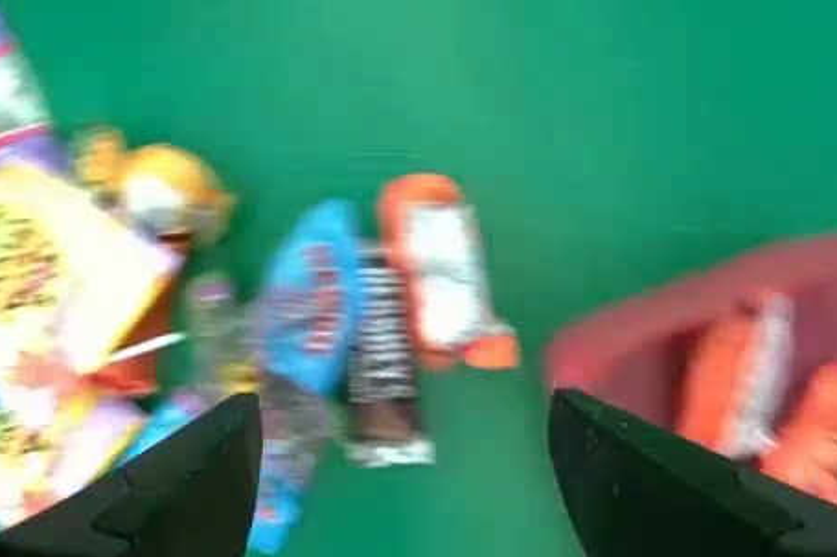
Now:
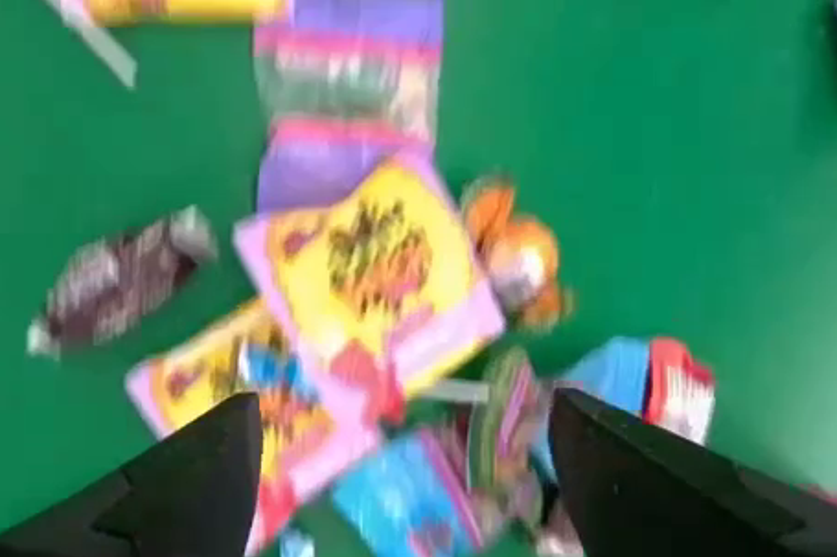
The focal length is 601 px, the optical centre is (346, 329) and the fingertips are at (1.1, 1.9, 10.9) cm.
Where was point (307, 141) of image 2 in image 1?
out of view
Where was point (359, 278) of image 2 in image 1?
out of view
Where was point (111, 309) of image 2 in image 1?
out of view
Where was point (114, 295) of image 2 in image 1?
out of view
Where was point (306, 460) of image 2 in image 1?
[64, 461]
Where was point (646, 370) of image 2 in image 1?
[373, 222]
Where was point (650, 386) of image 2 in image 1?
[384, 236]
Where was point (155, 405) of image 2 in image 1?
out of view
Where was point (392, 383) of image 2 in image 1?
[66, 367]
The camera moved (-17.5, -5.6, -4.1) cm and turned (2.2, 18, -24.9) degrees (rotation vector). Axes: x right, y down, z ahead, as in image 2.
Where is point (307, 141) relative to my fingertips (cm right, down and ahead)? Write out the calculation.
Match in image 1: out of view, so can't triangulate
Estimated depth ≈ 21.8 cm
Right of the camera = (x − centre x) × depth ÷ focal length = (307 − 346) × 21.8 ÷ 601 = -1.4 cm
Down from the camera = (y − centre y) × depth ÷ focal length = (141 − 329) × 21.8 ÷ 601 = -6.8 cm
Offset = (right, down, depth) − fingertips = (-1.4, -6.8, 21.8) − (1.1, 1.9, 10.9) = (-2.5, -8.7, 10.9) cm
Between the fingers? no
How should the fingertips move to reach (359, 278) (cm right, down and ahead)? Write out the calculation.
Match in image 1: out of view, so can't triangulate
Estimated depth ≈ 21.3 cm
Right of the camera = (x − centre x) × depth ÷ focal length = (359 − 346) × 21.3 ÷ 601 = 0.5 cm
Down from the camera = (y − centre y) × depth ÷ focal length = (278 − 329) × 21.3 ÷ 601 = -1.8 cm
Offset = (right, down, depth) − fingertips = (0.5, -1.8, 21.3) − (1.1, 1.9, 10.9) = (-0.6, -3.7, 10.4) cm
Between the fingers? no
